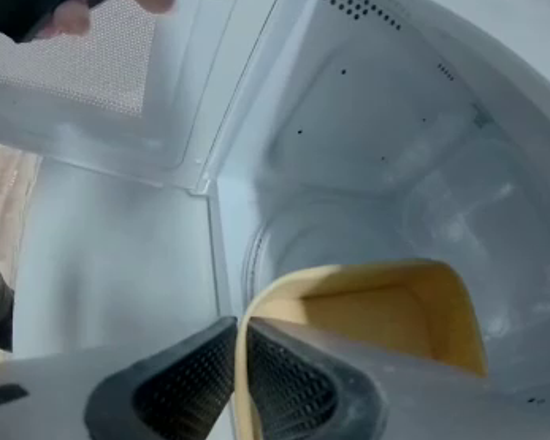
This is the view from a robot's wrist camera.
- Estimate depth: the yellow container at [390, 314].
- 158 mm.
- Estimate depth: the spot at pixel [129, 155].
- 177 mm.
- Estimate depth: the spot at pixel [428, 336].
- 162 mm.
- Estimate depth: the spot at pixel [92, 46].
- 104 mm.
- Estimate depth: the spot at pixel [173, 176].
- 204 mm.
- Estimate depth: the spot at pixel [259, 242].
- 195 mm.
